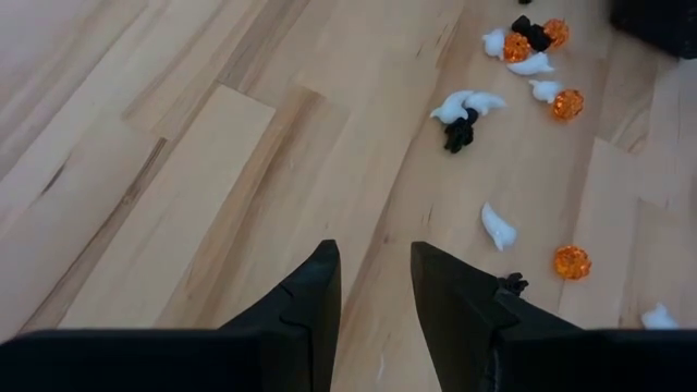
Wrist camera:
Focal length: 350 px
The white ghost at column 502, row 232: left or right of the hand? Tell me briefly.
Confirmed: right.
From the camera, how far is the white ghost at column 502, row 232? Tell me briefly.
Estimated at 23.7cm.
